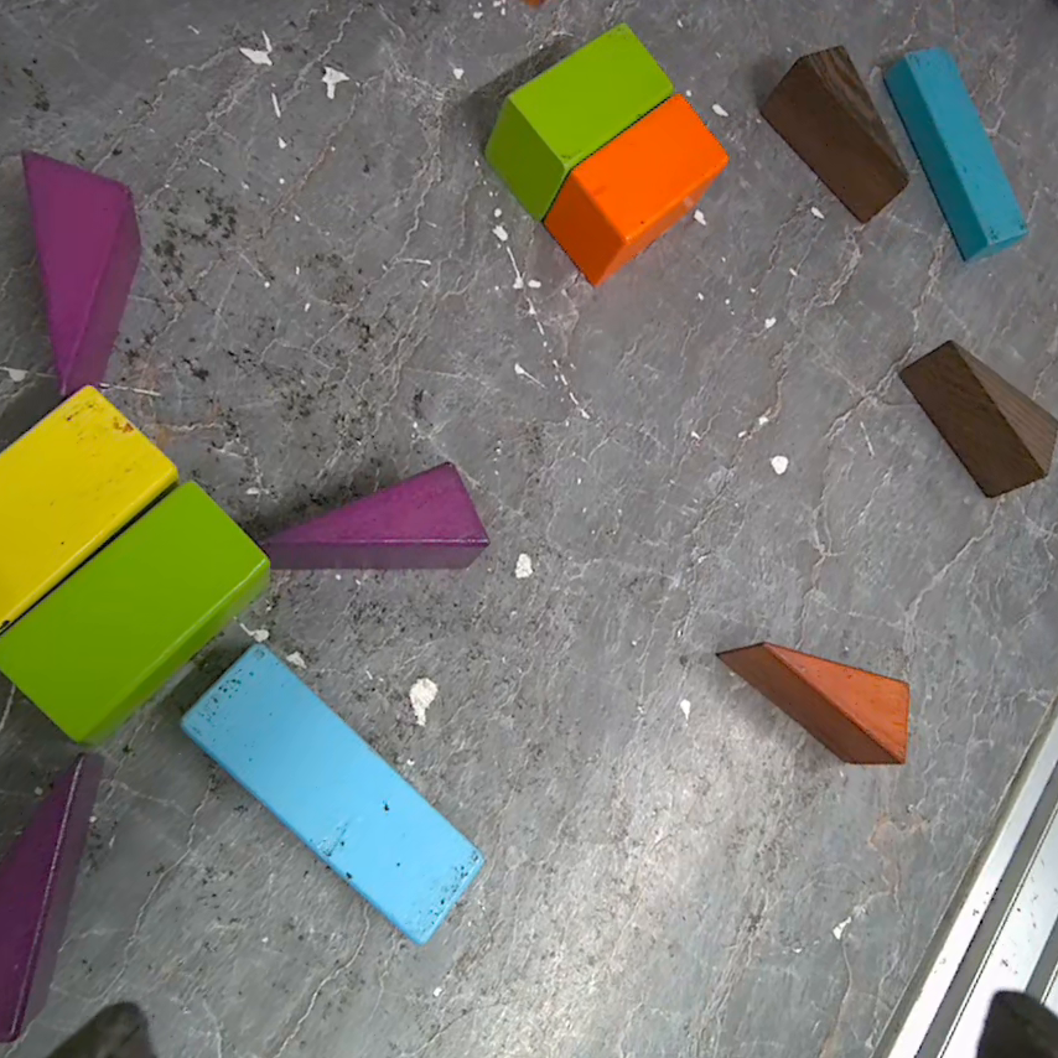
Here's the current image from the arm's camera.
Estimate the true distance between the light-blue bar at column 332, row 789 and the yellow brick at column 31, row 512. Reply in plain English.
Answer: Straight-line distance, the light-blue bar to the yellow brick at column 31, row 512: 9.7 cm.
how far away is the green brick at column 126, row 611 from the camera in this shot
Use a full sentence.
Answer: Along the camera's viewing axis, the green brick at column 126, row 611 is 20.1 cm out.
